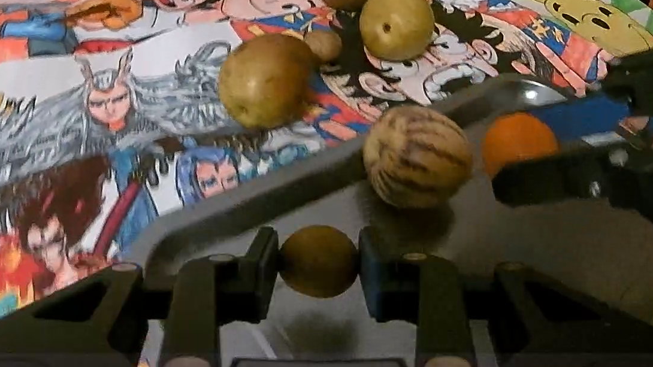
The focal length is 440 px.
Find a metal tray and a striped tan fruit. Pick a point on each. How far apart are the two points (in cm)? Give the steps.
Metal tray: pixel (253, 202), depth ≈ 21.2 cm
Striped tan fruit: pixel (417, 156), depth ≈ 19.3 cm
Offset across the image ≈ 7.9 cm
Depth offset = 21.2 - 19.3 = 1.9 cm
Total distance = √(offset across the image² + depth offset²) = √(7.9² + 1.9²) = 8.1 cm
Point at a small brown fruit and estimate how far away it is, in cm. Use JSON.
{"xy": [318, 260], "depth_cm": 13.9}
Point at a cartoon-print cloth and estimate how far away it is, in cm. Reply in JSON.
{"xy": [73, 99], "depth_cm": 26.3}
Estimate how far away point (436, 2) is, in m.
0.408
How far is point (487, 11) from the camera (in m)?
0.399
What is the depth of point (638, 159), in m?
0.118
